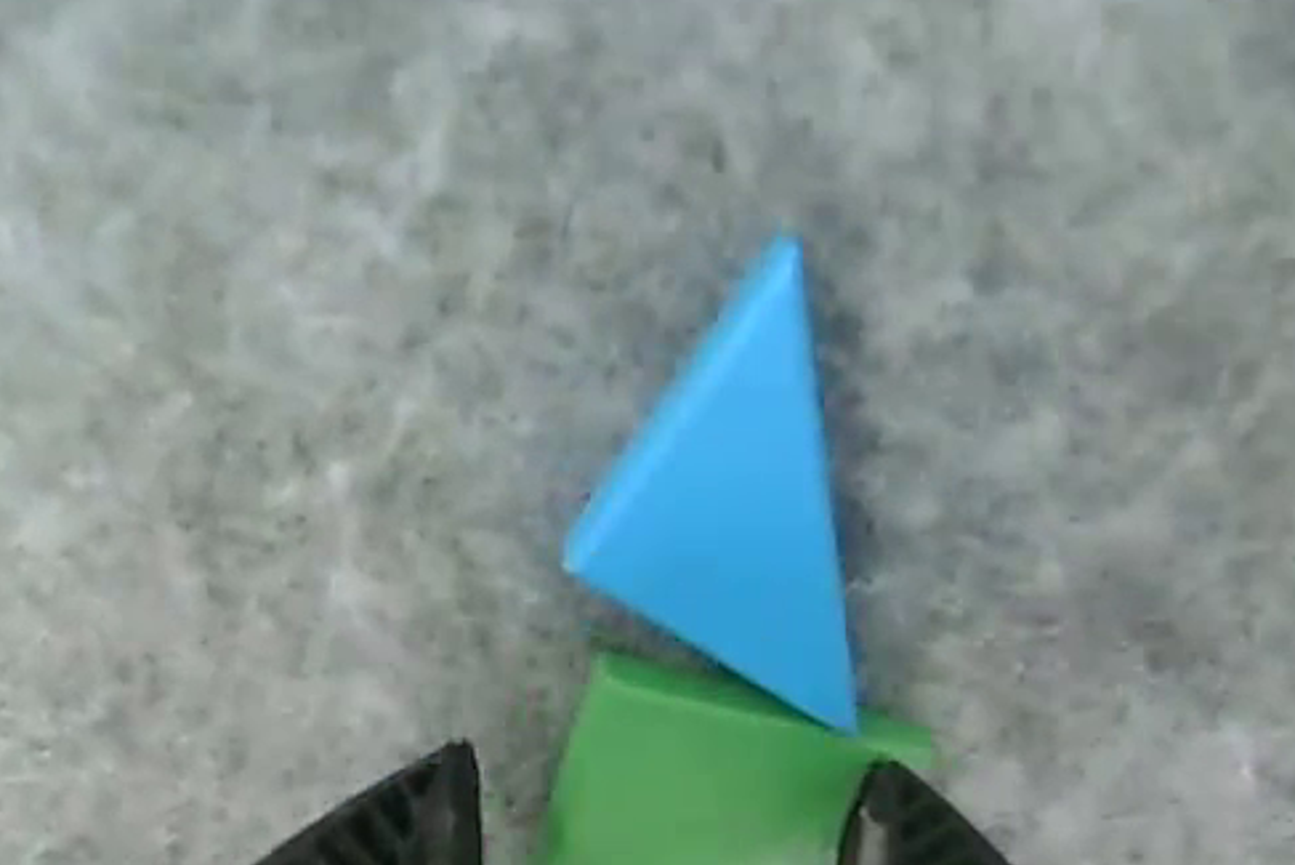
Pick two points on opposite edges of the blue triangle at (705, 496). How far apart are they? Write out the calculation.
Real size ≈ 2.2 cm
Edges: (582, 512), (828, 482)
Size in pixels = √((828 − 582)² + (512 − 482)²) = 248 px
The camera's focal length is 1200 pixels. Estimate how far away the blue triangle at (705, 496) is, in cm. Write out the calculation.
Distance = focal length × real size / size in pixels = 1200 × 2.2 / 248 = 10.6 cm
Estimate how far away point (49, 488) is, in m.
0.117
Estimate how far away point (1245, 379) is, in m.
0.109
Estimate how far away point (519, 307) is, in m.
0.108
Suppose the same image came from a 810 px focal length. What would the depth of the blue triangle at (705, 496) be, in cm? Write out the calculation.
Distance = focal length × real size / size in pixels = 810 × 2.2 / 248 = 7.2 cm
